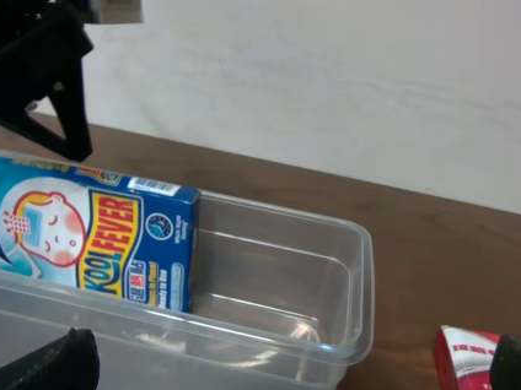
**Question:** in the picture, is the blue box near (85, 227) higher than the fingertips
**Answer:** Yes

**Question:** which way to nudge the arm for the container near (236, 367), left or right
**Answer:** Left

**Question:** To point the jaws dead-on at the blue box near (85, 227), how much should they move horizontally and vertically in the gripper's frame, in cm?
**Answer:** Left: 15.2 centimetres / down: 5.3 centimetres

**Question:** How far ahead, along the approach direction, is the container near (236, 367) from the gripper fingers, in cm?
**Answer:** 9.2 centimetres

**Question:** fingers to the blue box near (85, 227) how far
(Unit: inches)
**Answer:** 9.7 inches

